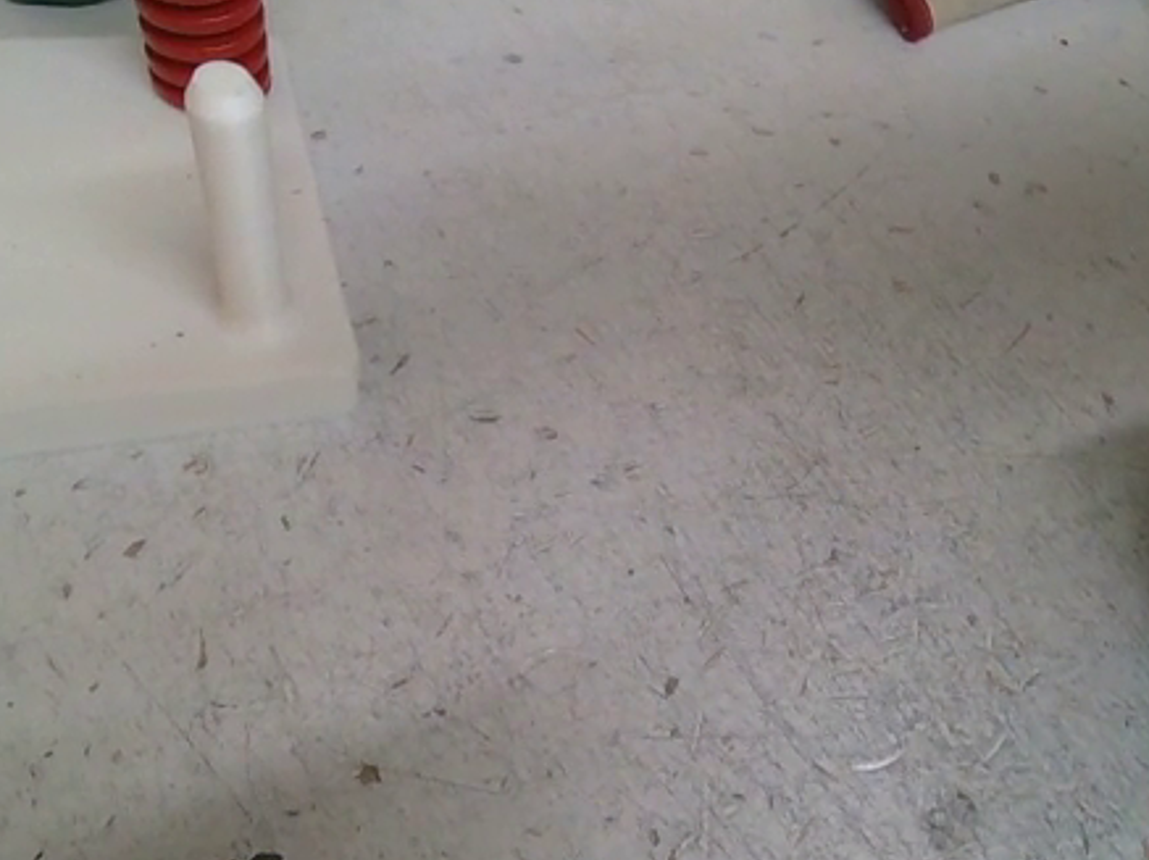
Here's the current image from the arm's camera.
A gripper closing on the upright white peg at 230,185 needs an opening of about 1.3 cm.
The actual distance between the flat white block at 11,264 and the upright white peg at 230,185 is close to 7.4 cm.
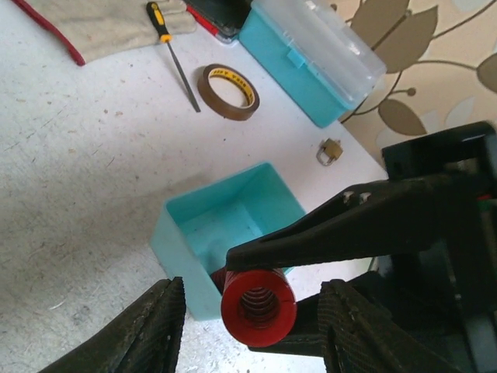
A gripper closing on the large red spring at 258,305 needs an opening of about 2.6 cm.
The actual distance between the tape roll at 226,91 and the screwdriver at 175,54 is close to 9.3 cm.
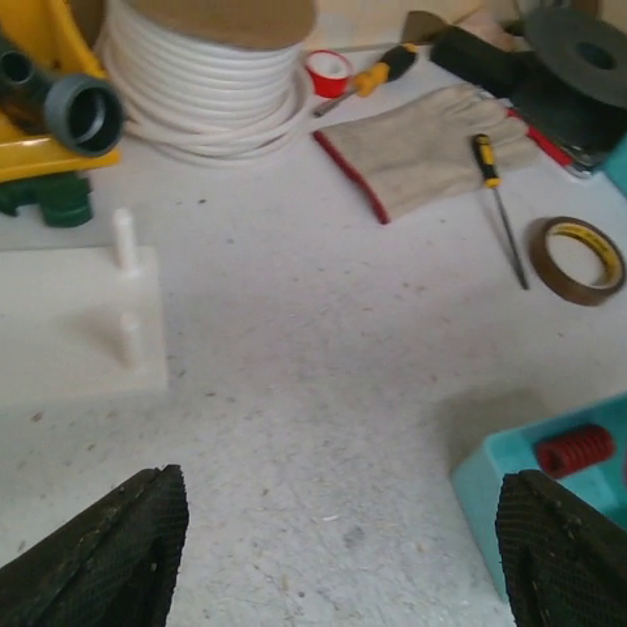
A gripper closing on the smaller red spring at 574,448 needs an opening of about 2.9 cm.
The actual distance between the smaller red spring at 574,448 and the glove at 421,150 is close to 32.7 cm.
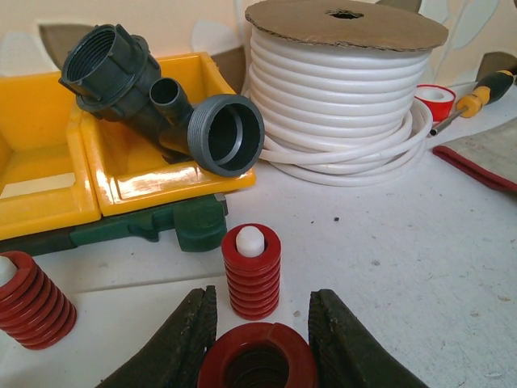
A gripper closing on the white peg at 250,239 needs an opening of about 1.3 cm.
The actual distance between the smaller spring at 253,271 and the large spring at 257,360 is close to 6.5 cm.
